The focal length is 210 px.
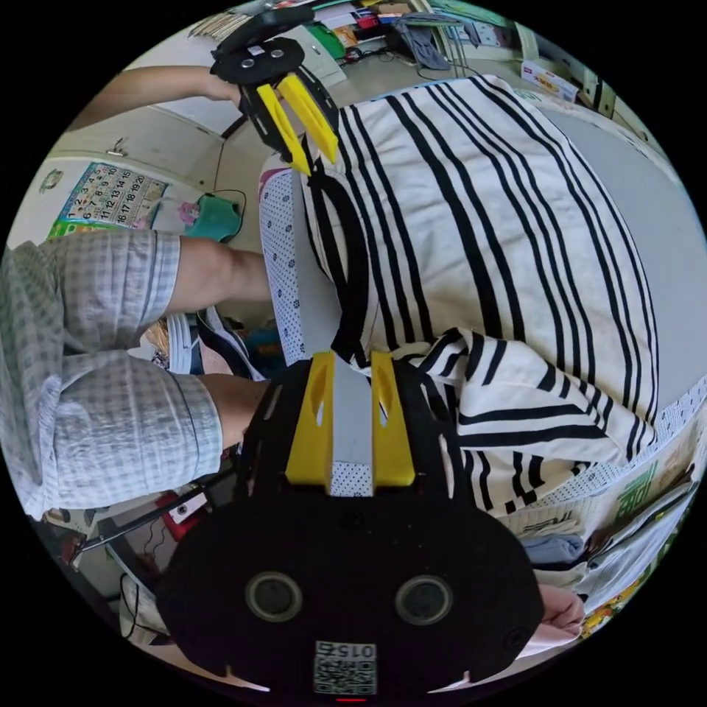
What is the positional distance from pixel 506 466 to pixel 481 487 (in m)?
0.047

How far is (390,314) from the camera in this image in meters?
0.242

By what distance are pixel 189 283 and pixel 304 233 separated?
301 millimetres

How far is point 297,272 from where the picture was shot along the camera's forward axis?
0.999 ft

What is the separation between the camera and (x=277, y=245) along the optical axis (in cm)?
31.8

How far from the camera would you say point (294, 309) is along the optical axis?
0.314 metres

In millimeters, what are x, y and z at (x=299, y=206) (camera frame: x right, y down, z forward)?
(-96, -256, 287)

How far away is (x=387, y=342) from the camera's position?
0.801 feet

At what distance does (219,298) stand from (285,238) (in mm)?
298

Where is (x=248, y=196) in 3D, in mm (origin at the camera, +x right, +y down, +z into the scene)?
(-928, -1399, 1317)

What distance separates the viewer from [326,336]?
0.964 feet

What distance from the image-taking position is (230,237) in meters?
1.368

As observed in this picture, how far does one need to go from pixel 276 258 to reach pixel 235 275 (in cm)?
24.9

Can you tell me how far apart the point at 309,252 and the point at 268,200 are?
0.172 metres

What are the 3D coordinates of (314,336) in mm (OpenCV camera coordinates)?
(-60, -32, 297)

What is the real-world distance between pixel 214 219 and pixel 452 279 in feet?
6.029

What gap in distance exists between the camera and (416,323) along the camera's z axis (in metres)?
0.231

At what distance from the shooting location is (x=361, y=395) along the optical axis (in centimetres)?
28.5
